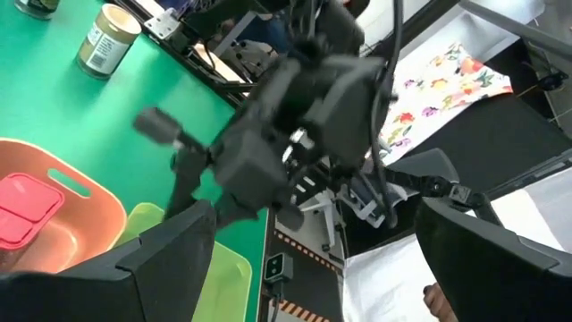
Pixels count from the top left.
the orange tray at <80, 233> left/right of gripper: left
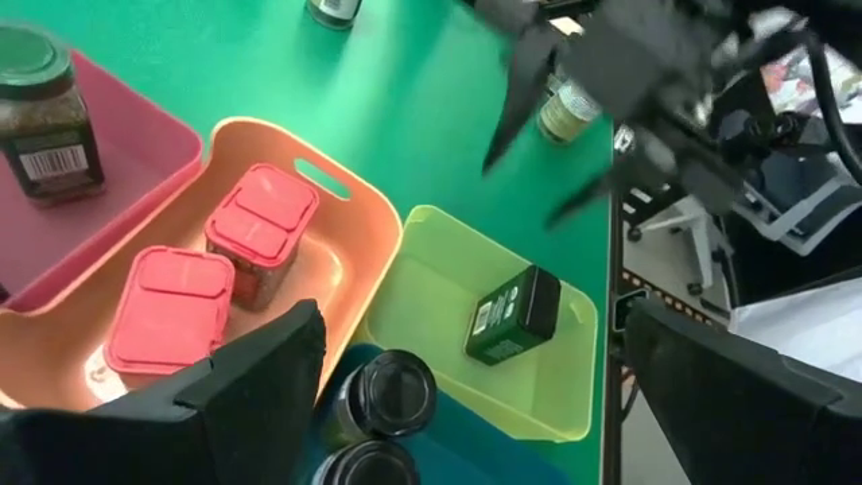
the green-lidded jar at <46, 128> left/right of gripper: left
